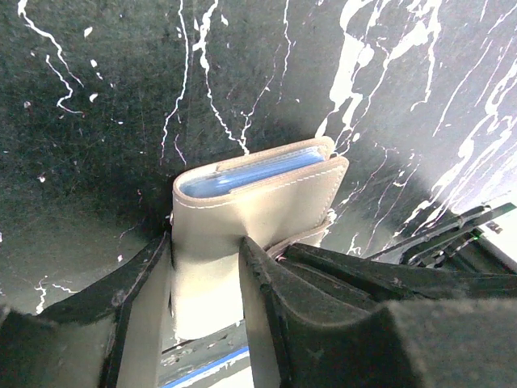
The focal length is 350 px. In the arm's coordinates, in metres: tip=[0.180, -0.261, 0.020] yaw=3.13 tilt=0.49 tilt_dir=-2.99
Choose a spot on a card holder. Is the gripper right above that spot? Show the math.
Card holder: at (258, 196)
Where the gripper would land: (202, 239)
Gap right in the image ≈ 0.017 m
Gap up in the image ≈ 0.028 m
Image right, in the arm's axes = (cos(yaw), sin(yaw)) = (cos(3.13), sin(3.13)) = (-1.000, 0.012)
Image up, in the arm's axes = (-sin(yaw), cos(yaw)) = (-0.012, -1.000)
Move = gap right × image right + gap up × image up = 0.017 × (-1.000, 0.012) + 0.028 × (-0.012, -1.000) = (-0.017, -0.028) m
Goal = tip + move = (0.180, -0.261) + (-0.017, -0.028) = (0.163, -0.289) m
Length of the move = √((-0.017)² + (-0.028)²) = 0.033 m
Lined up (within 0.02 m)? 0.033 ≥ 0.02, so no
